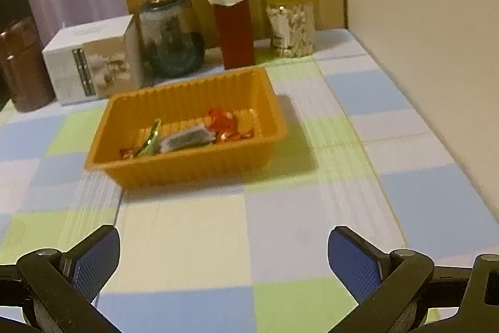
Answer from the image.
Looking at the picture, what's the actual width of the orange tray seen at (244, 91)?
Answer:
0.272 m
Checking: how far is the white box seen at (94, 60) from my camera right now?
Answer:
0.765 m
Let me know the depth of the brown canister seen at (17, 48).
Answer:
0.754 m
